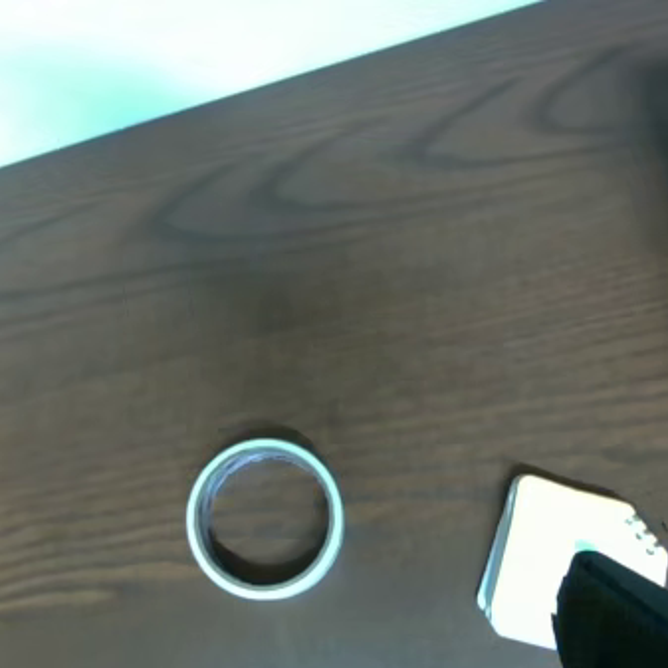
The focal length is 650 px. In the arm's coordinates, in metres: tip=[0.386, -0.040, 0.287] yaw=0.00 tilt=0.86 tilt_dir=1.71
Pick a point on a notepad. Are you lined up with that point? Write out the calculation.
Notepad: at (559, 522)
Where the gripper would land if lowered vertically: (336, 616)
Offset right in the image: about 0.123 m
Offset up in the image: about 0.046 m
Image right, in the arm's axes = (cos(yaw), sin(yaw)) = (cos(0.00), sin(0.00)) = (1.000, 0.000)
Image up, in the arm's axes = (-sin(yaw), cos(yaw)) = (0.000, 1.000)
Move = offset right * image right + offset up * image up = 0.123 * (1.000, 0.000) + 0.046 * (0.000, 1.000) = (0.123, 0.046) m
Target = tip + move = (0.386, -0.040) + (0.123, 0.046) = (0.509, 0.006) m
Distance to move = sqrt(0.123^2 + 0.046^2) = 0.131 m
Lined up (within 0.02 m)? 0.131 >= 0.02, so no
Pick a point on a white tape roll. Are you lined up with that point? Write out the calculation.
White tape roll: at (260, 448)
Where the gripper would land if lowered vertically: (336, 616)
Offset right in the image: about -0.041 m
Offset up in the image: about 0.093 m
Image right, in the arm's axes = (cos(yaw), sin(yaw)) = (cos(0.00), sin(0.00)) = (1.000, 0.000)
Image up, in the arm's axes = (-sin(yaw), cos(yaw)) = (0.000, 1.000)
Move = offset right * image right + offset up * image up = -0.041 * (1.000, 0.000) + 0.093 * (0.000, 1.000) = (-0.041, 0.093) m
Target = tip + move = (0.386, -0.040) + (-0.041, 0.093) = (0.345, 0.053) m
Distance to move = sqrt((-0.041)^2 + 0.093^2) = 0.102 m
Lined up (within 0.02 m)? 0.102 >= 0.02, so no
